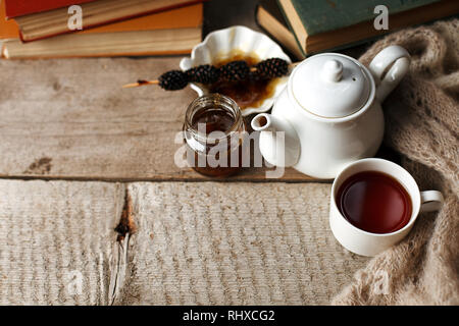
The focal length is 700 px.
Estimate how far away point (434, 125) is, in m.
0.742
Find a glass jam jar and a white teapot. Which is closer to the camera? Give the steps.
Glass jam jar: pixel (214, 136), depth ~ 75.1 cm
White teapot: pixel (330, 111), depth ~ 67.3 cm
Depths: 67.3 < 75.1
Closer: white teapot
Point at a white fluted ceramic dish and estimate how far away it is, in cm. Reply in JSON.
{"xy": [230, 46], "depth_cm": 85.6}
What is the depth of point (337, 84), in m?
0.669
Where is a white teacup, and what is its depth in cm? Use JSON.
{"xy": [378, 239], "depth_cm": 68.6}
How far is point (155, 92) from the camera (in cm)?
84.8
